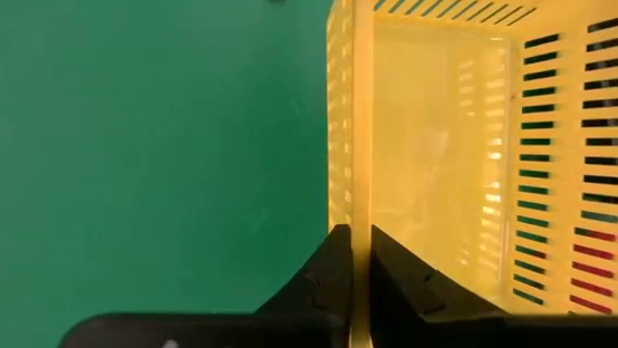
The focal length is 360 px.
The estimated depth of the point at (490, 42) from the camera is 17.7cm.
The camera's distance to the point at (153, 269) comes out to 21.4cm.
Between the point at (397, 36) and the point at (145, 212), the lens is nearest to the point at (397, 36).
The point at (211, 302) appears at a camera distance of 21.5cm.
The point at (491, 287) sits 18.4cm from the camera.
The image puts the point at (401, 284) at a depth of 6.8cm.
